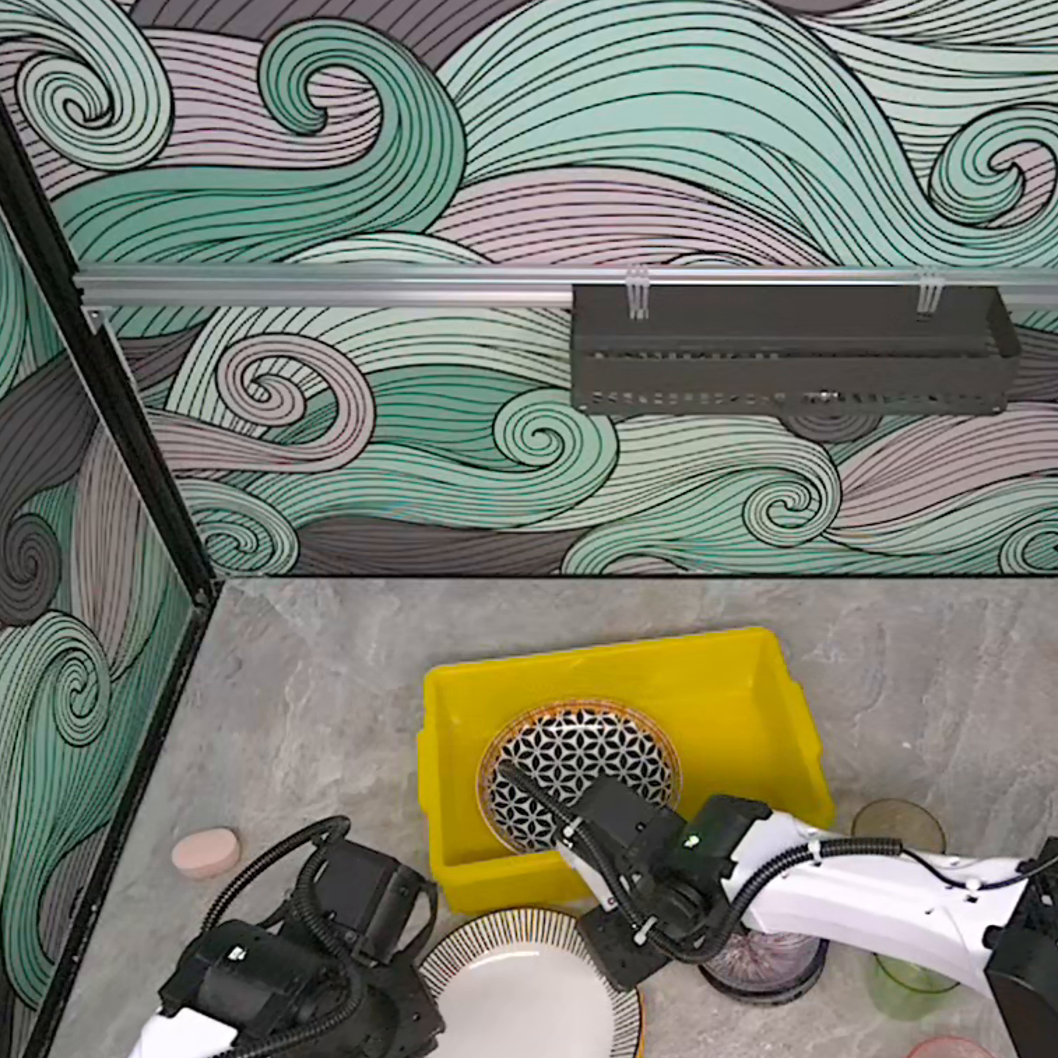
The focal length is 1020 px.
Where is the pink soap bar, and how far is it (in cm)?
(192, 857), 97.9 cm
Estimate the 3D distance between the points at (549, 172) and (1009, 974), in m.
0.768
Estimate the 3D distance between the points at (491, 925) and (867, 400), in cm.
58.4
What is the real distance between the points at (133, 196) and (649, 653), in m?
0.641
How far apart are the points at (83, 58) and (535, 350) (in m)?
0.443
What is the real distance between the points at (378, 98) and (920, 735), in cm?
79.7
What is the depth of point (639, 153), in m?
0.890
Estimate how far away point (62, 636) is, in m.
0.990
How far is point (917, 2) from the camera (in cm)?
80.5
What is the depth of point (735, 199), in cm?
91.8
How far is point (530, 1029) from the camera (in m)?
0.894
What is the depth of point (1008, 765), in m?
1.065
